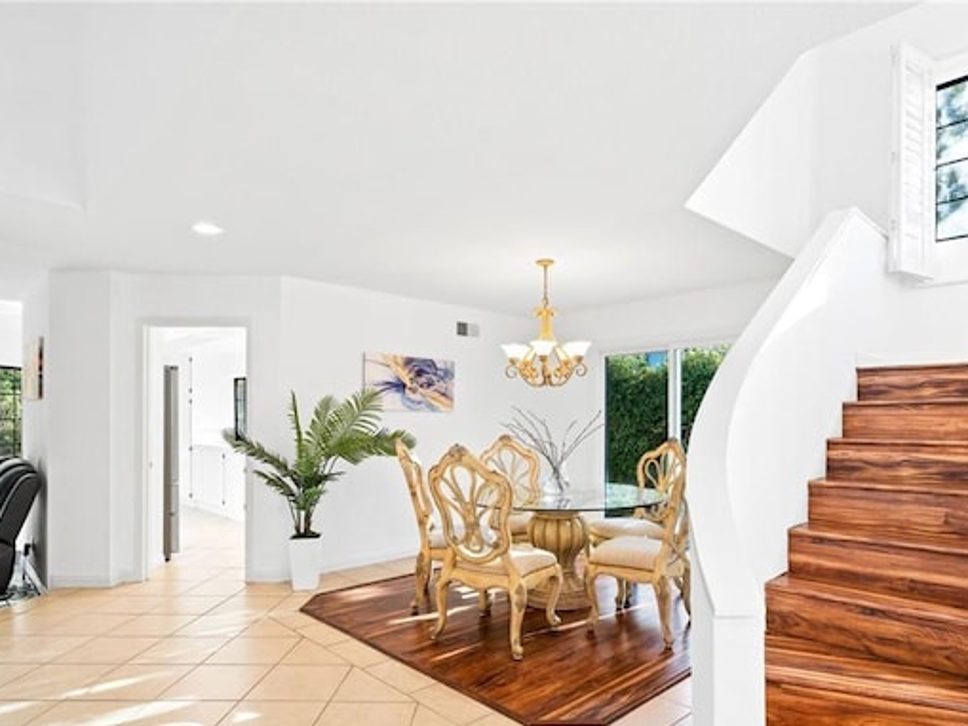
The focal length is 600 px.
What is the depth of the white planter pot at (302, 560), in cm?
437.5
